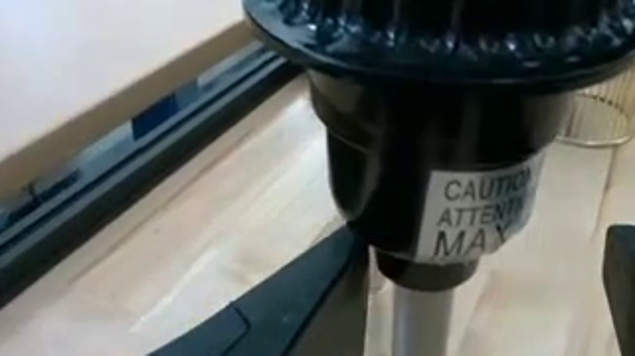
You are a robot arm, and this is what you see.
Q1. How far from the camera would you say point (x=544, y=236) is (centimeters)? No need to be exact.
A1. Somewhere near 35 cm.

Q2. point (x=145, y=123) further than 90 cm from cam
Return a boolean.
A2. False

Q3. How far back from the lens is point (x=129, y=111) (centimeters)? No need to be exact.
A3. The camera is 48 cm from point (x=129, y=111).

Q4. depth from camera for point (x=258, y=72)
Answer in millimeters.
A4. Roughly 478 mm from the viewpoint.

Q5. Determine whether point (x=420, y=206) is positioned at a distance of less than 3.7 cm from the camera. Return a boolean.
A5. False

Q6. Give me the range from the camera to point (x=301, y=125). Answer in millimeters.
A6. Roughly 446 mm.

